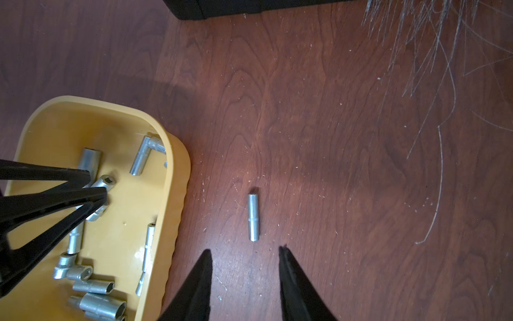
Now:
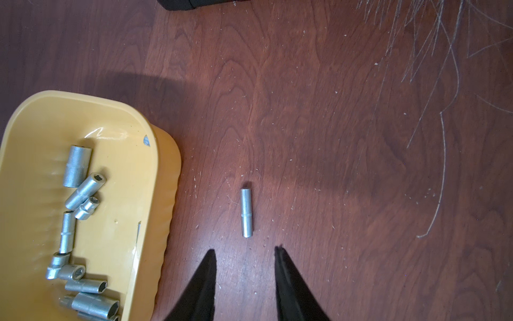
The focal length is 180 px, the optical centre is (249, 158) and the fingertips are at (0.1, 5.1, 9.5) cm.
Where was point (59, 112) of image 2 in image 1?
[73, 116]
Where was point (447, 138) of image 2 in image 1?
[444, 151]
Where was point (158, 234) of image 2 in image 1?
[169, 237]
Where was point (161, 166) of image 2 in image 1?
[175, 171]
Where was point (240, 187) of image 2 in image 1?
[248, 192]
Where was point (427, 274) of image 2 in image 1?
[424, 279]
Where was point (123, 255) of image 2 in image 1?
[131, 256]
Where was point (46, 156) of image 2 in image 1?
[58, 158]
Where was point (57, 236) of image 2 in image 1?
[65, 237]
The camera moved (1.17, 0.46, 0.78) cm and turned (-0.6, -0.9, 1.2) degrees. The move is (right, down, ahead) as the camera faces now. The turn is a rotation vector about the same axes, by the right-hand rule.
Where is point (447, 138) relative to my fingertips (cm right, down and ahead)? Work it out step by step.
In image 1: (444, 151)
Lens distortion: small
With the camera's turn undone = (444, 151) rotated by (0.6, 0.9, -1.2) degrees = (450, 145)
Shift in y = 145 − 138 = 7 px, too small to triangulate
Depth by eye ≈ 17.0 cm
Right of the camera ≈ 18.7 cm
Down from the camera ≈ -1.7 cm
From the fingertips = (right, down, depth) − fingertips = (18.7, -1.7, 17.0) − (0.1, 5.1, 9.5) = (18.6, -6.8, 7.5) cm
Is that point where the fingertips would close? no
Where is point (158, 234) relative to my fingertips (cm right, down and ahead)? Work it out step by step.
In image 1: (169, 237)
Lens distortion: small
With the camera's turn undone = (169, 237) rotated by (0.6, 0.9, -1.2) degrees = (174, 236)
Shift in x = 174 − 158 = 16 px
Pixels from centre = 174 − 249 = -75 px
Depth = (focal length × move right − pixels from centre × move ahead) ÷ shift = (180 × 1.17 − (-75) × 0.78) ÷ 16 = (210.6 − (-58.5)) ÷ 16 = 269.1 ÷ 16 = 16.8 cm
Right of the camera ≈ -8.5 cm
Down from the camera ≈ 6.6 cm
From the fingertips = (right, down, depth) − fingertips = (-8.5, 6.6, 16.8) − (0.1, 5.1, 9.5) = (-8.6, 1.5, 7.3) cm
Is that point where the fingertips would close? no
